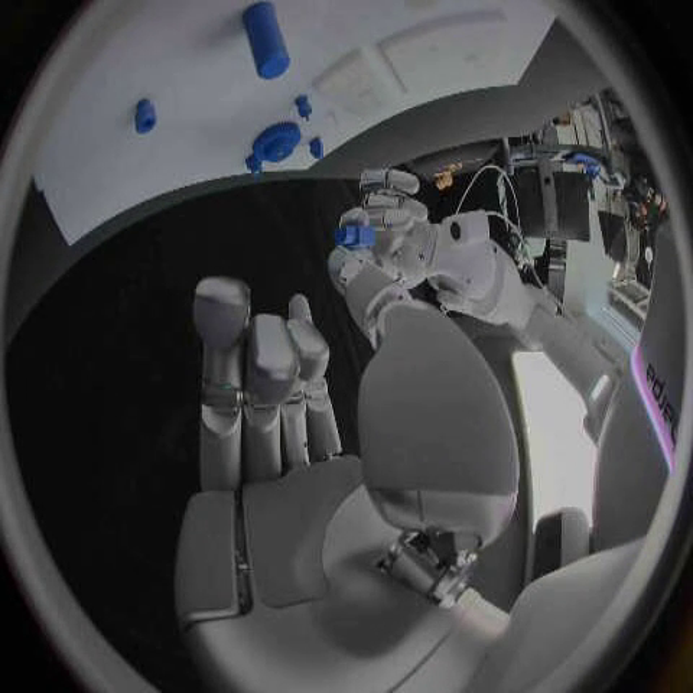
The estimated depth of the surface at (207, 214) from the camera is 50.3 cm.
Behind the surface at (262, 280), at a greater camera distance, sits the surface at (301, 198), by 14.7 cm.
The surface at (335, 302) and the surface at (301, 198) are 48.6 cm apart.
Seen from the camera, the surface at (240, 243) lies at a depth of 63.5 cm.
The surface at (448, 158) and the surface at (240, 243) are 121.1 cm apart.
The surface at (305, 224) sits 89.4 cm from the camera.
